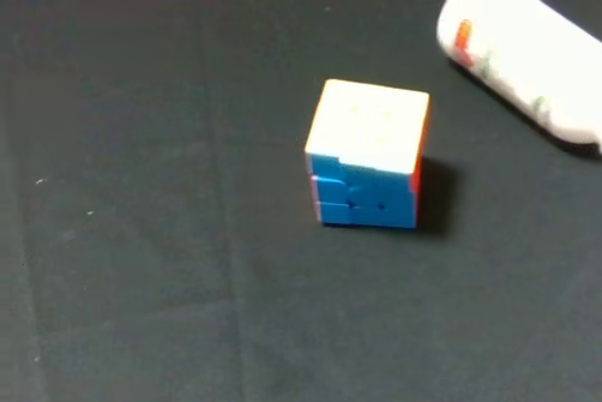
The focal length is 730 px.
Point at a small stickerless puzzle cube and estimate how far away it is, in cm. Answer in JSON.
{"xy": [363, 150], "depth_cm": 38.0}
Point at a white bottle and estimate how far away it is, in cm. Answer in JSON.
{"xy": [521, 47], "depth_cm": 44.1}
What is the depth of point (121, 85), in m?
0.48
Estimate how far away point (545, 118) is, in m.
0.44
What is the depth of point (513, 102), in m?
0.46
